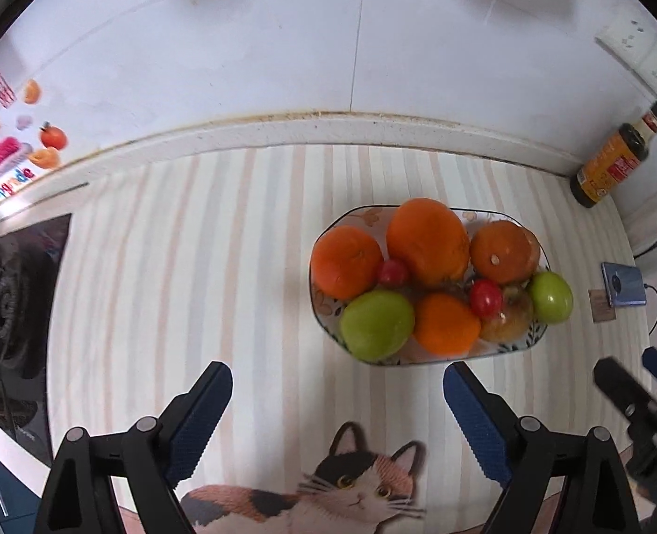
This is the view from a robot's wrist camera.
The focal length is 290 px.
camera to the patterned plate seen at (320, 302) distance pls 25.3 cm
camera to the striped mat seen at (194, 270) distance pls 28.9 cm
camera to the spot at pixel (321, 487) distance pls 21.4 cm
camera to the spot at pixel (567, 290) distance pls 21.3 cm
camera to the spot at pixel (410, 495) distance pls 20.8 cm
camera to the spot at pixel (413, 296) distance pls 24.0 cm
